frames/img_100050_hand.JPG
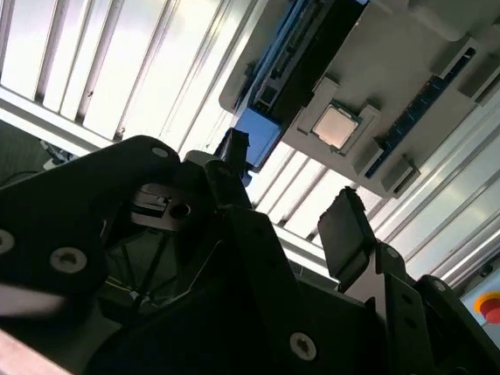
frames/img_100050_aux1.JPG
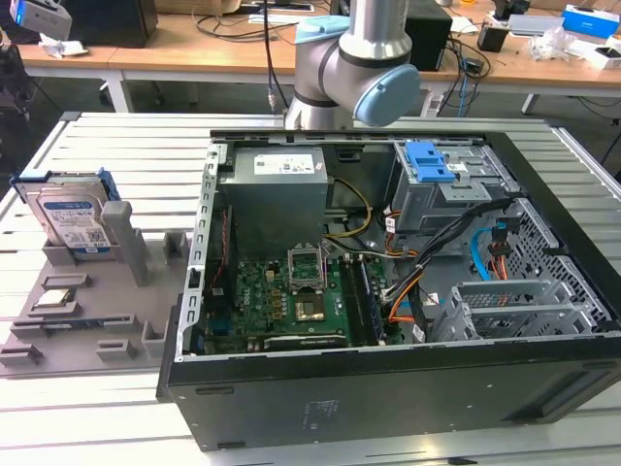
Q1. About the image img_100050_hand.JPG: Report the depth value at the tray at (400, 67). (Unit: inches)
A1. 11.9 inches

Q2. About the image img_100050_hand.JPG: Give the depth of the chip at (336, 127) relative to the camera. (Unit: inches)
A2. 12.8 inches

